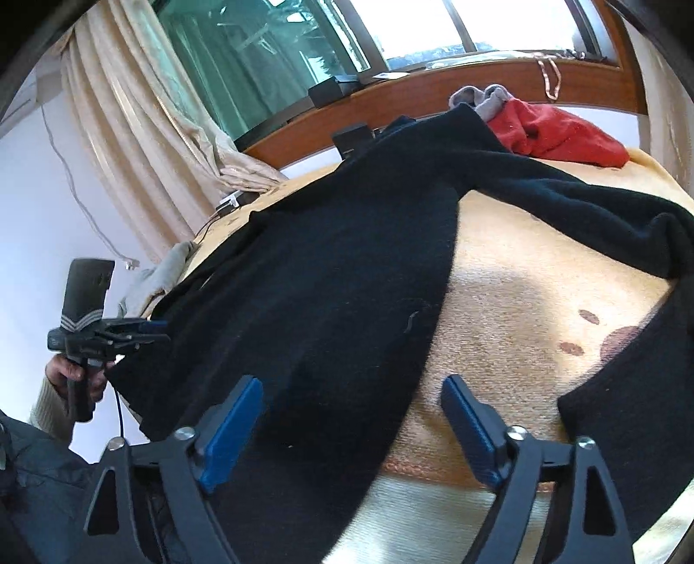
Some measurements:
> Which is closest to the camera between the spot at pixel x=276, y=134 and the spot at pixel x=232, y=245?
spot at pixel x=232, y=245
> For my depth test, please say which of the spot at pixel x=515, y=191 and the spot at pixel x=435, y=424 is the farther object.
spot at pixel x=515, y=191
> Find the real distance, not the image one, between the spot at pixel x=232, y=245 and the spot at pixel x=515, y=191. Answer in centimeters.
39.7
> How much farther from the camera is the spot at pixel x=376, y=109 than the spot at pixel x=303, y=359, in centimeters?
35.3
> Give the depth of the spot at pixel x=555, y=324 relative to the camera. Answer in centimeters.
11.1
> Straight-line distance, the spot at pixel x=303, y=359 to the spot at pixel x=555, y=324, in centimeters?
14.7
